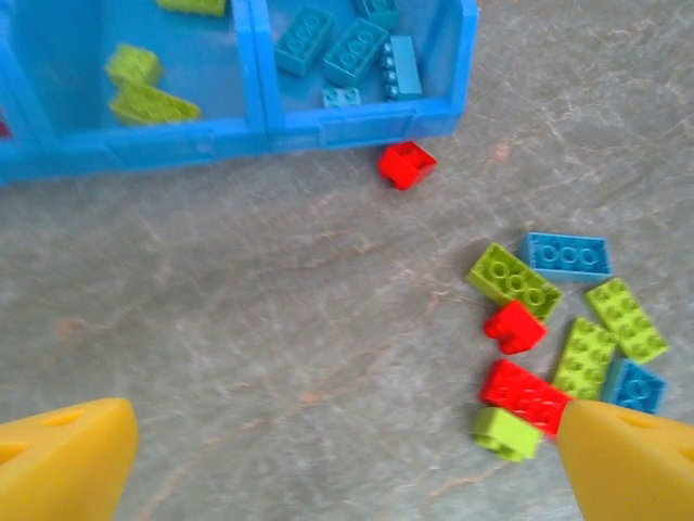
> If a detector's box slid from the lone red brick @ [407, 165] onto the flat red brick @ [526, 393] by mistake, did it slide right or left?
right
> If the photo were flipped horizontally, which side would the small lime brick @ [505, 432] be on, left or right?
left
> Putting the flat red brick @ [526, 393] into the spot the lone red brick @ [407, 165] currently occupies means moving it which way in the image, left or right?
left
